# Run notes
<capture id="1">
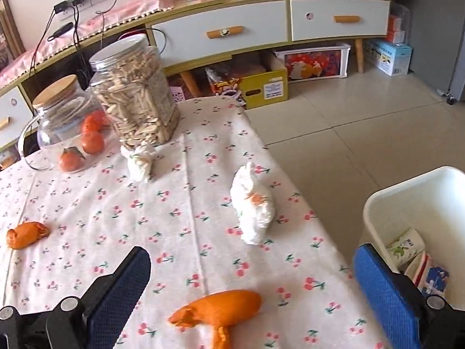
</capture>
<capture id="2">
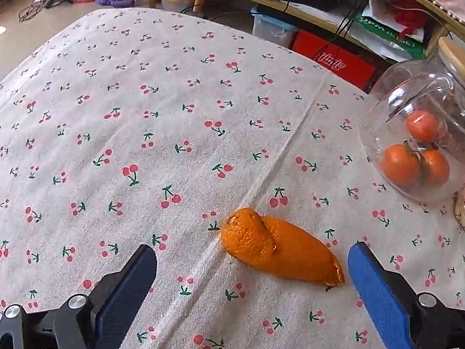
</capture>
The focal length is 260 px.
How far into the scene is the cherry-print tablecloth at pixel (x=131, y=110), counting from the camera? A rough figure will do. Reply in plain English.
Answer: From the viewpoint of this photo, the cherry-print tablecloth at pixel (x=131, y=110) is 0.20 metres away.
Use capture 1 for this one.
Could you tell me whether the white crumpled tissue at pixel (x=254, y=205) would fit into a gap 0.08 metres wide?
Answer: Yes.
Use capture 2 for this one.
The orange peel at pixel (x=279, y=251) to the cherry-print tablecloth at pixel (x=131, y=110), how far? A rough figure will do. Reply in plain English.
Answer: The Euclidean distance from the orange peel at pixel (x=279, y=251) to the cherry-print tablecloth at pixel (x=131, y=110) measures 0.17 metres.
